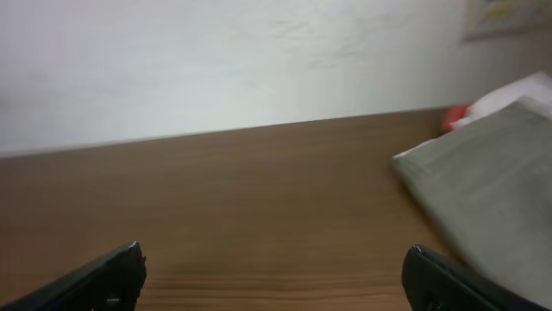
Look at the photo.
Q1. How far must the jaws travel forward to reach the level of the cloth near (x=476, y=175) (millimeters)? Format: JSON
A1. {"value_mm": 226}

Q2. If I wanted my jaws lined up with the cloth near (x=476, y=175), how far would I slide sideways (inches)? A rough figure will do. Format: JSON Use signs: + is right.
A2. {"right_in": 10}

